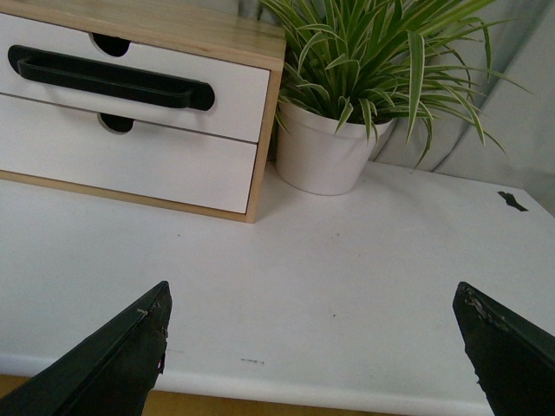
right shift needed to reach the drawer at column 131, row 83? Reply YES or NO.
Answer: NO
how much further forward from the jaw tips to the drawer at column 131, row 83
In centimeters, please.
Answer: 27.7 centimeters from the fingertips.
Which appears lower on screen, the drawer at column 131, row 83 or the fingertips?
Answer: In the frame, the fingertips appear lower than the drawer at column 131, row 83.
